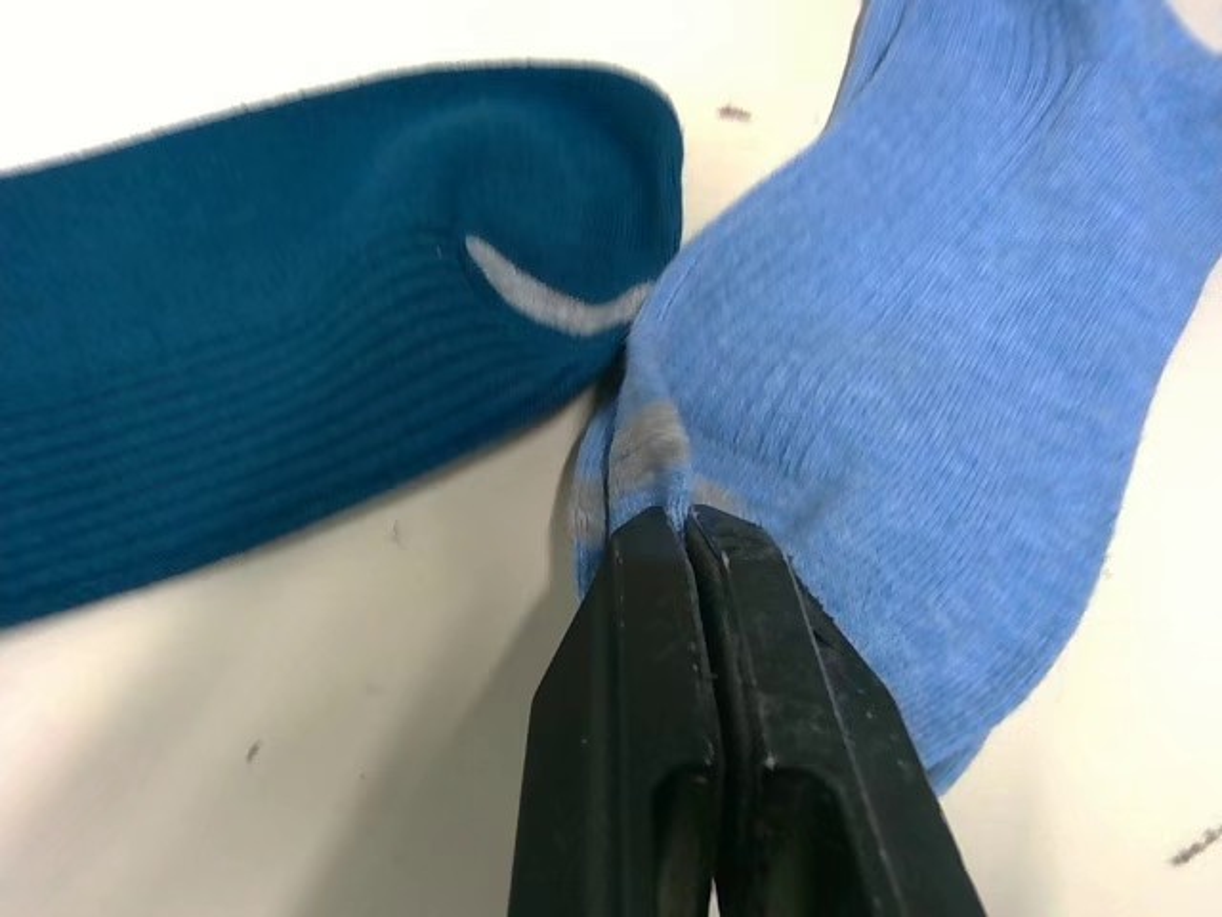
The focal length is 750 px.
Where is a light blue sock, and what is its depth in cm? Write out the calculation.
Position in the image: (902, 358)
Edge pixels: (728, 213), (1137, 443)
Size in the image = √((1137 - 728)² + (443 - 213)²) = 469 px
Actual size ≈ 8.5 cm
Depth = focal length · actual size / size in the image = 750 · 8.5 / 469 = 13.6 cm
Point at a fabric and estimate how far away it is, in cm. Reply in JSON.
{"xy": [273, 310], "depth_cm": 11.8}
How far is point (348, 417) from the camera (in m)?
0.112
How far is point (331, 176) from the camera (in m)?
0.128
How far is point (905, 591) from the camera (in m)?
0.107
